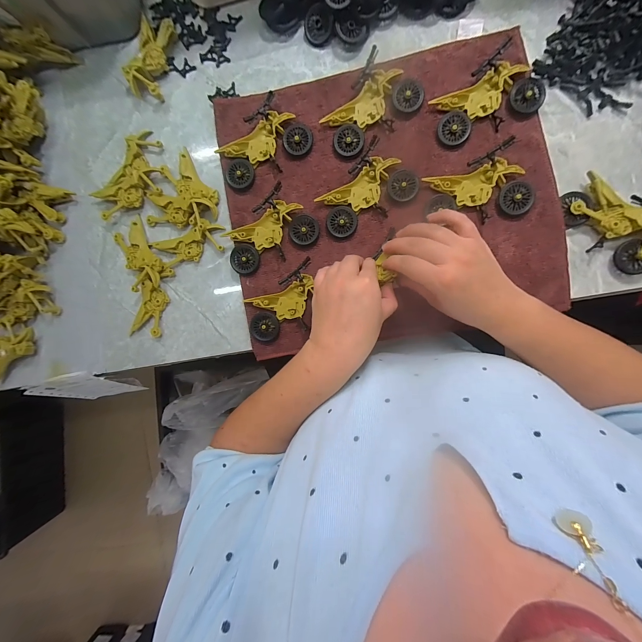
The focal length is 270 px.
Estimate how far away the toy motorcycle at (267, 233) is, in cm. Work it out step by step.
Opposite edges: (233, 269), (300, 204)
Actual span ≈ 11.7 cm
Span in the image = √((300 − 233)² + (269 − 204)²) = 93 px
Distance = focal length × actual span / span in the image = 270 × 11.7 / 93 = 34.0 cm
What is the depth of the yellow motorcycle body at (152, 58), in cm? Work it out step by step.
Opposite edges: (169, 18), (155, 98)
Actual span ≈ 10.7 cm
Span in the image = √((169 − 155)² + (98 − 18)²) = 81 px
Distance = focal length × actual span / span in the image = 270 × 10.7 / 81 = 35.7 cm
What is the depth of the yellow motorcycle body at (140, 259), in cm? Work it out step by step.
Opposite edges: (120, 233), (154, 287)
Actual span ≈ 8.6 cm
Span in the image = √((154 − 120)² + (287 − 233)²) = 64 px
Distance = focal length × actual span / span in the image = 270 × 8.6 / 64 = 36.3 cm
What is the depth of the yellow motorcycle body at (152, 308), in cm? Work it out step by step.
Opposite edges: (146, 279), (133, 334)
Actual span ≈ 7.7 cm
Span in the image = √((146 − 133)² + (334 − 279)²) = 57 px
Distance = focal length × actual span / span in the image = 270 × 7.7 / 57 = 36.5 cm
